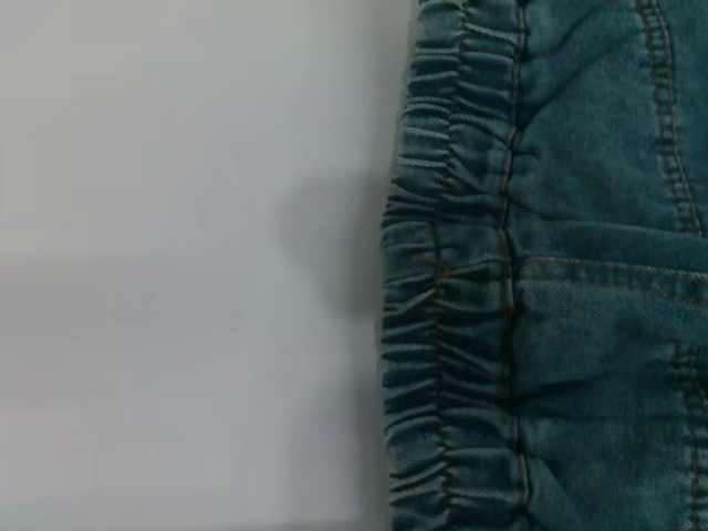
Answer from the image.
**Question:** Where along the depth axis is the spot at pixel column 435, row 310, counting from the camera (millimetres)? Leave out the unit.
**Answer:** 261

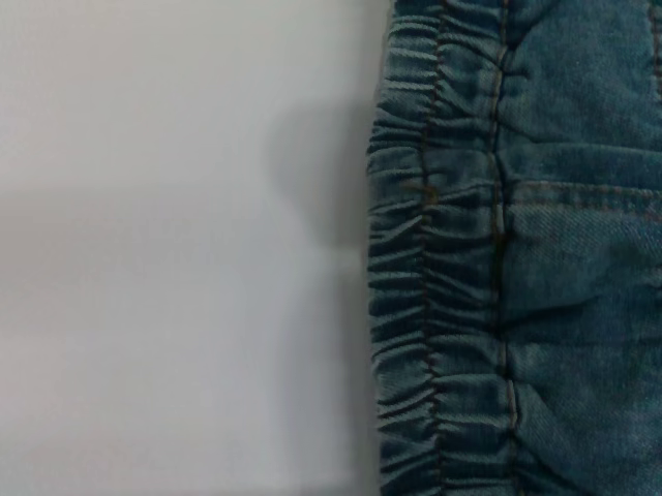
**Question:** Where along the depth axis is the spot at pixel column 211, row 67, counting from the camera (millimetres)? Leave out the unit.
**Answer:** 261

